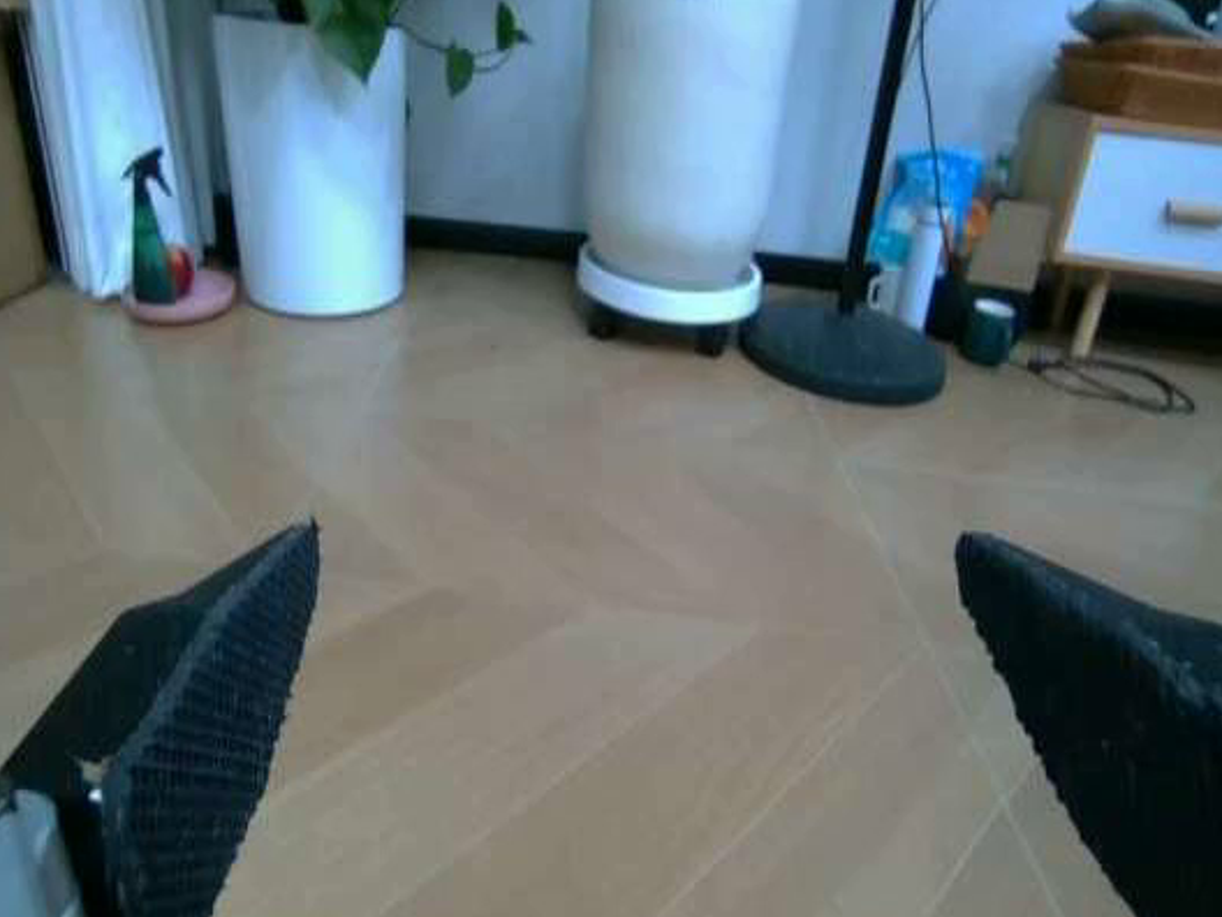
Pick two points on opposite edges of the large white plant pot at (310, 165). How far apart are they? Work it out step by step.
Real size ≈ 33.8 cm
Endpoints: (230, 165), (403, 165)
Size in pixels = 403 − 230 = 173 px
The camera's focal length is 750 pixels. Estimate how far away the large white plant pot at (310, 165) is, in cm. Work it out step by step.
Distance = focal length × real size / size in pixels = 750 × 33.8 / 173 = 146.5 cm
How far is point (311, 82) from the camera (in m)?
1.37
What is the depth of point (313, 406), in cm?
124.1
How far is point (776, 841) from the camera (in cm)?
66.9
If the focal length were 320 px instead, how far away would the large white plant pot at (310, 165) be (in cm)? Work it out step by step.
Distance = focal length × real size / size in pixels = 320 × 33.8 / 173 = 62.5 cm
